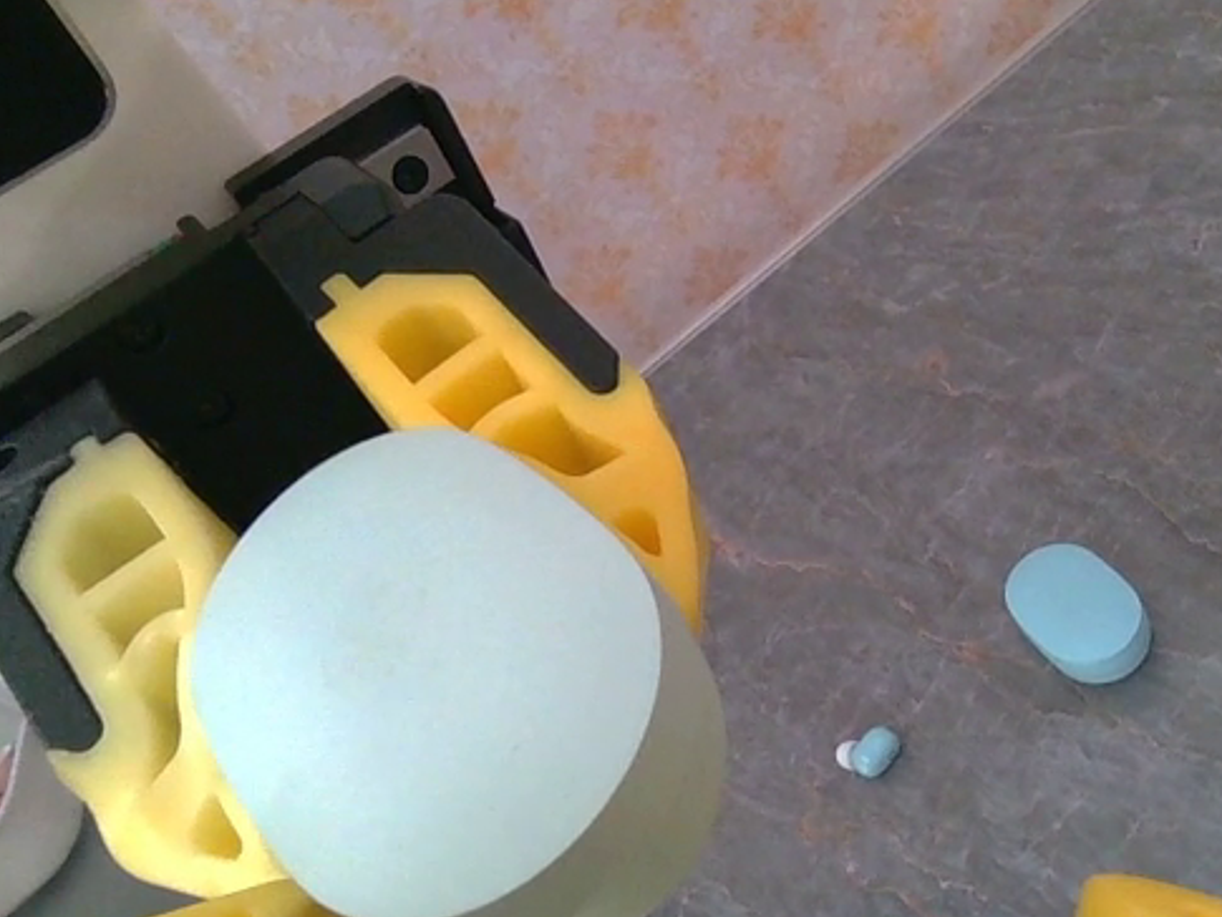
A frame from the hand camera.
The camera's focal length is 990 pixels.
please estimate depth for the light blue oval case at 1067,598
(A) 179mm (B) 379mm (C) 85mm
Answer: B
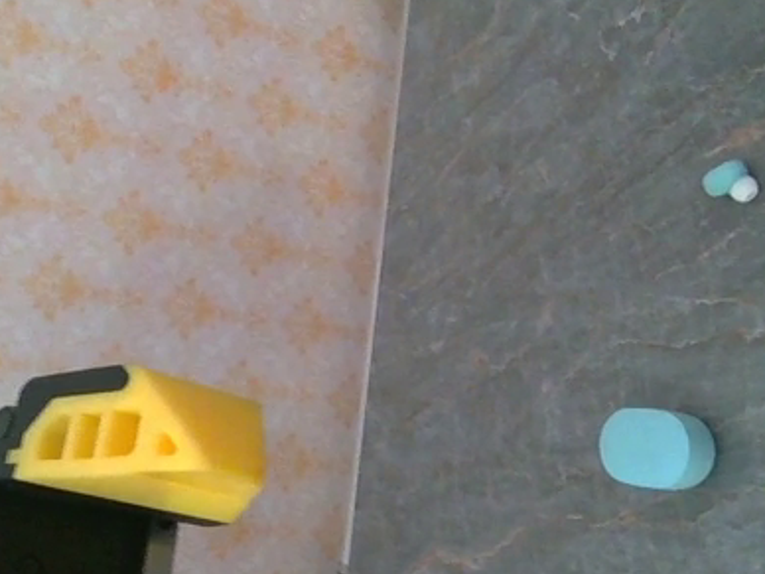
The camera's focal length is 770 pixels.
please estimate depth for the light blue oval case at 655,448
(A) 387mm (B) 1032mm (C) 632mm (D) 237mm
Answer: A
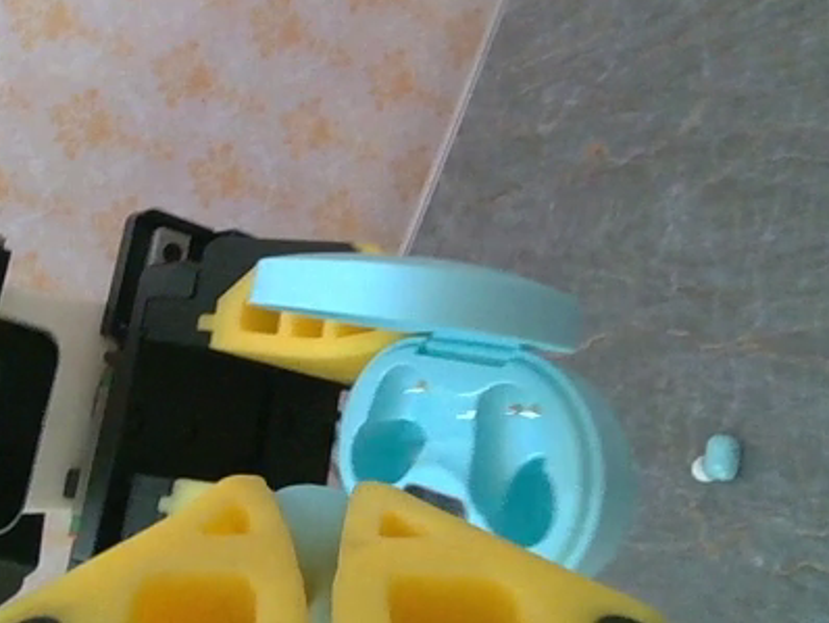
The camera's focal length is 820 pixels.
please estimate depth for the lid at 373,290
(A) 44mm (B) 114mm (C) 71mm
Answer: B
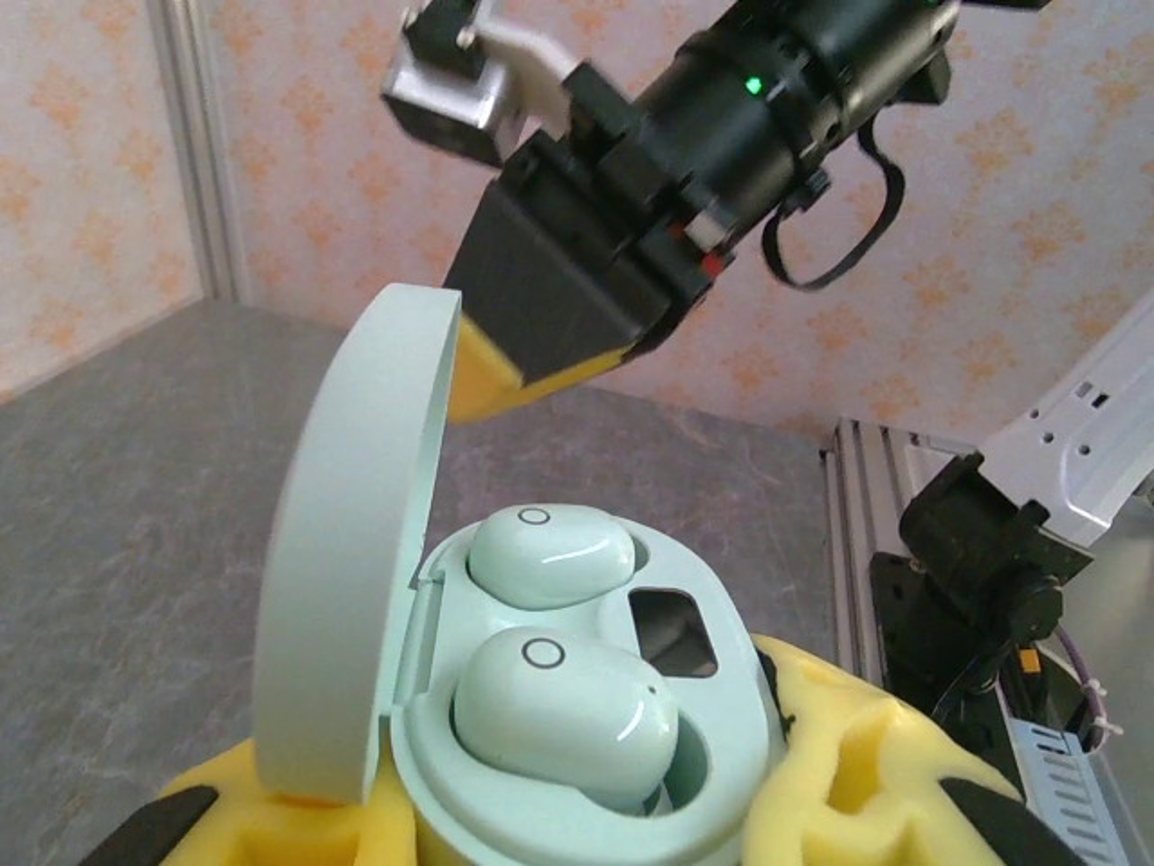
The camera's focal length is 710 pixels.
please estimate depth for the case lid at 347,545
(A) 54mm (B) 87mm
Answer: A
